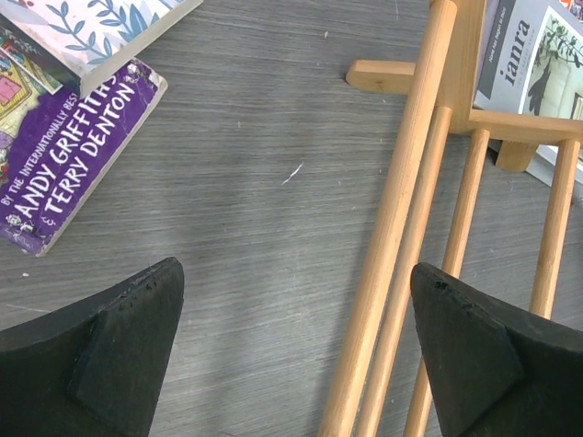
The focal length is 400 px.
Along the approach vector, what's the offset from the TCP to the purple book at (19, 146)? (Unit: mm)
Something like 91 mm.
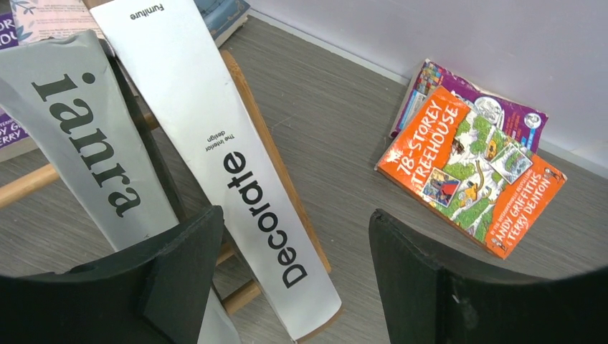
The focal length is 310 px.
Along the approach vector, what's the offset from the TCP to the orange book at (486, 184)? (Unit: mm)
Something like 159 mm.
